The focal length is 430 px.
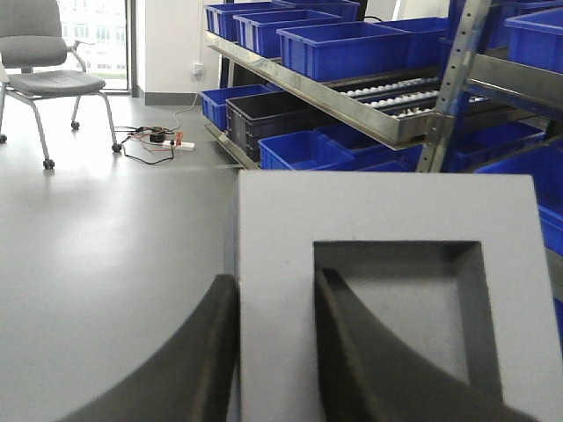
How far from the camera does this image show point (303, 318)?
0.366 feet

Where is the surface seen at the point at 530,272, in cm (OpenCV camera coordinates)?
(7.3, 2.3, 12.4)

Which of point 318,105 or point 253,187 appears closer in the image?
point 253,187

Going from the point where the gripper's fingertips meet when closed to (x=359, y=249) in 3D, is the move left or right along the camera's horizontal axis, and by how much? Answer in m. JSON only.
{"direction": "right", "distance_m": 0.025}

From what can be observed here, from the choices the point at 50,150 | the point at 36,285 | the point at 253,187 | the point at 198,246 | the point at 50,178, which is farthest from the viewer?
the point at 50,150

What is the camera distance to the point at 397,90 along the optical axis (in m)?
1.713

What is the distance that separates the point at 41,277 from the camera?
1.656m

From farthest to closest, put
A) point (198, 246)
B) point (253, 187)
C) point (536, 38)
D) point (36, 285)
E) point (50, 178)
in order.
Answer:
1. point (50, 178)
2. point (198, 246)
3. point (36, 285)
4. point (536, 38)
5. point (253, 187)

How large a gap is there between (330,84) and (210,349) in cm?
170.1

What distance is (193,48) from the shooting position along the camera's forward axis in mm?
3664

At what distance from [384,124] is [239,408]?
1.370m

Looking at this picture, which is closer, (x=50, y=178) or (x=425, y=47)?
(x=425, y=47)

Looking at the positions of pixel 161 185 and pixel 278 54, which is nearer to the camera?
pixel 278 54

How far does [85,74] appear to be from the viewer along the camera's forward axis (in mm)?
2726

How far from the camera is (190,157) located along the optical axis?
9.301 feet

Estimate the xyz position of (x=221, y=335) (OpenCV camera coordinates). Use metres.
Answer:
(-0.010, 0.029, 0.087)

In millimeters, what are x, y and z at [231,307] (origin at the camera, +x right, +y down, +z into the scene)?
(-9, 27, 101)

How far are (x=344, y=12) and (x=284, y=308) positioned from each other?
292.5 centimetres

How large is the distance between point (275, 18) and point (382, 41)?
790mm

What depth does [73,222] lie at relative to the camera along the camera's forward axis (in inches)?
79.02

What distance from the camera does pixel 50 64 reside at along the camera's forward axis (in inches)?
107.75

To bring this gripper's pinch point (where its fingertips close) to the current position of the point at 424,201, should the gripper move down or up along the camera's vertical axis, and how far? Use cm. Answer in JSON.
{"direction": "up", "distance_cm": 2.7}

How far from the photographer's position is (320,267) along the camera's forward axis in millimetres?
125

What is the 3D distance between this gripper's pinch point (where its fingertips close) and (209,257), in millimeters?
1815

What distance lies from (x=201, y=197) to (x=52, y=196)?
2.430 feet

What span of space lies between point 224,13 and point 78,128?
1.366 m

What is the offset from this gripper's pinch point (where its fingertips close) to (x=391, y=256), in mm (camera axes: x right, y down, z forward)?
(35, -11, 11)
